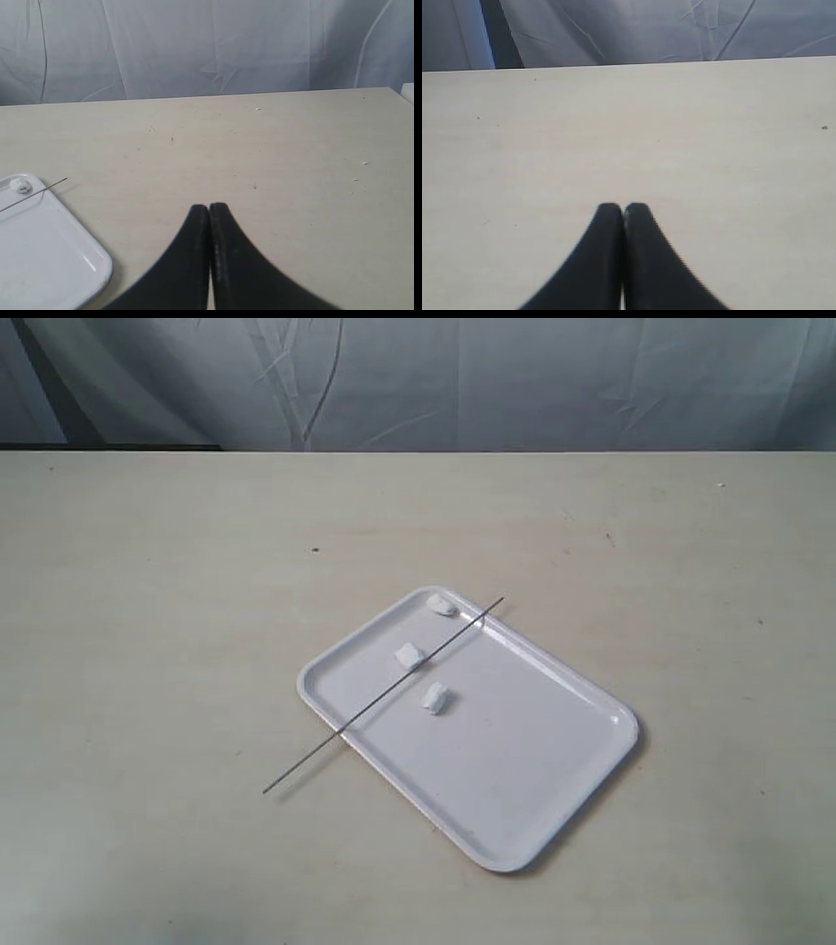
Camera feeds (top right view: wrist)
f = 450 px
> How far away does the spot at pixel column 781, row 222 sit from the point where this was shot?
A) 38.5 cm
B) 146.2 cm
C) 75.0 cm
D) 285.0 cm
A) 38.5 cm
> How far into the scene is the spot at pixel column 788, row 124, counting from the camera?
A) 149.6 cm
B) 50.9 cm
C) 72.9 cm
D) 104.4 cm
B) 50.9 cm
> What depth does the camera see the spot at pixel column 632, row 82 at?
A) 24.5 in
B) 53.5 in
A) 24.5 in
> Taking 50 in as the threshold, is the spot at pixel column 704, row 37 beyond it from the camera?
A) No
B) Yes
A) No
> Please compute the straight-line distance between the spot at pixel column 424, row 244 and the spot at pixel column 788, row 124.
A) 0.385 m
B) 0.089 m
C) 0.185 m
A) 0.385 m
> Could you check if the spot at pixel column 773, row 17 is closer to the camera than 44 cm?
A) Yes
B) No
B) No
